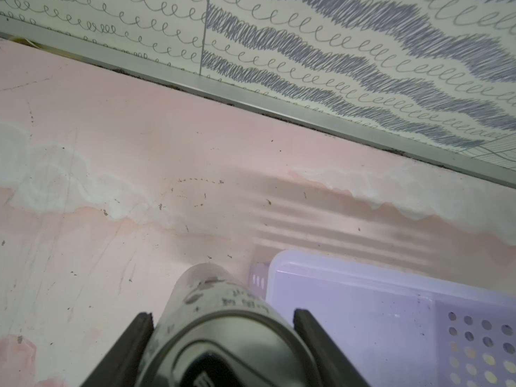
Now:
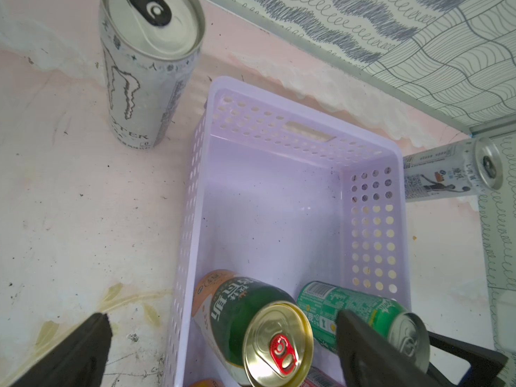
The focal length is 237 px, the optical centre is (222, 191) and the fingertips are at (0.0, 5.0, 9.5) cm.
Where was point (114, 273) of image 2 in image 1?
out of view
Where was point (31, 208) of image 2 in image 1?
[97, 361]
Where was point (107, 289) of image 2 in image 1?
out of view
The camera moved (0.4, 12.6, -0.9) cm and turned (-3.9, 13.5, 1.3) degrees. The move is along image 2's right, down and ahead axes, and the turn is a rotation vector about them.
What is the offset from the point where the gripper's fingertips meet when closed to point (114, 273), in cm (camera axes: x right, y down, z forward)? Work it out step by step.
In image 1: out of view, so can't triangulate
Estimated depth ≈ 22.7 cm
Right of the camera ≈ -10.3 cm
Down from the camera ≈ 7.3 cm
Offset = (right, down, depth) - fingertips = (-10.3, 7.3, 22.7) - (0.0, 5.0, 9.5) = (-10.3, 2.3, 13.2) cm
Between the fingers? no
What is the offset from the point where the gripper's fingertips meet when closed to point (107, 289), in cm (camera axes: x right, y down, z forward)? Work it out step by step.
In image 1: out of view, so can't triangulate
Estimated depth ≈ 22.2 cm
Right of the camera ≈ -10.8 cm
Down from the camera ≈ 8.6 cm
Offset = (right, down, depth) - fingertips = (-10.8, 8.6, 22.2) - (0.0, 5.0, 9.5) = (-10.8, 3.6, 12.7) cm
Between the fingers? no
